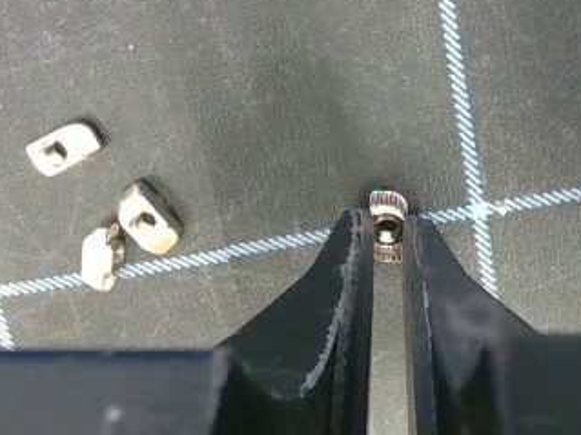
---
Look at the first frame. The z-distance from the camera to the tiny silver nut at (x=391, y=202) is 14.9 cm.
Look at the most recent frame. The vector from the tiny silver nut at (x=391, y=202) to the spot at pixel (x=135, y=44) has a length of 6.1 cm.
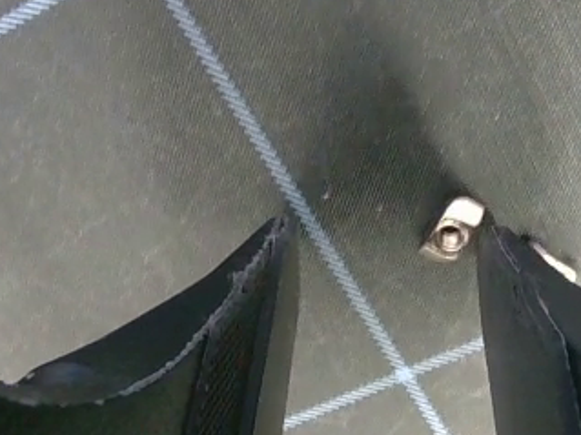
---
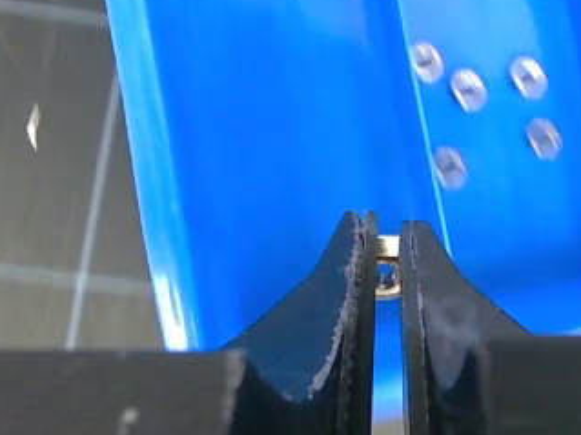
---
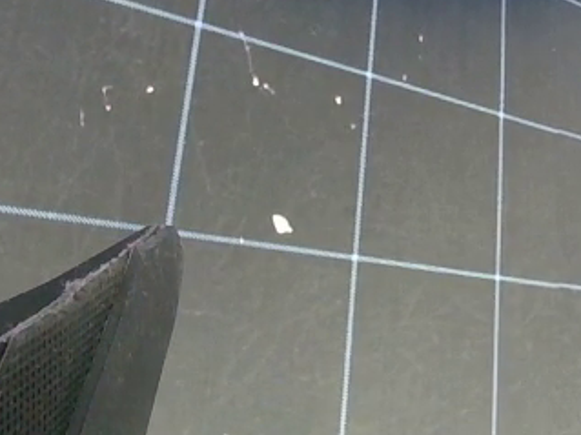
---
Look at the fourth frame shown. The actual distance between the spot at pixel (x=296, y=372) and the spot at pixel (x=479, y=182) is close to 16.8 cm.
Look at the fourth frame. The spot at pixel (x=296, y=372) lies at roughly 37.7 cm from the camera.
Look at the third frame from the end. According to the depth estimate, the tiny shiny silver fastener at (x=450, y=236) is 15.0 cm from the camera.
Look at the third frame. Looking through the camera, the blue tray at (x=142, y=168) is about 22.4 cm away.
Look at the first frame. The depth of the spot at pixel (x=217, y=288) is 16.3 cm.
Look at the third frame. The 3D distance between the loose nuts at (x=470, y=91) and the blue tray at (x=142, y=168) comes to 14.5 cm.
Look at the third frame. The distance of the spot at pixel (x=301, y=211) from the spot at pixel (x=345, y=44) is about 7.3 cm.
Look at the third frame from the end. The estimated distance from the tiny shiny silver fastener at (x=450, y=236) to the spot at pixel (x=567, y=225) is 2.5 cm.
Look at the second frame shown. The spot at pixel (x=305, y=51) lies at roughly 13.9 cm from the camera.
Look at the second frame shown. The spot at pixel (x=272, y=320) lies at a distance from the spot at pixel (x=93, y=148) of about 6.4 cm.
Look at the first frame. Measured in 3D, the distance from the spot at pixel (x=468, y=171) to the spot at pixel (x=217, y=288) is 6.1 cm.
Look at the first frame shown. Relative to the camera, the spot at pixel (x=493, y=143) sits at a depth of 14.3 cm.
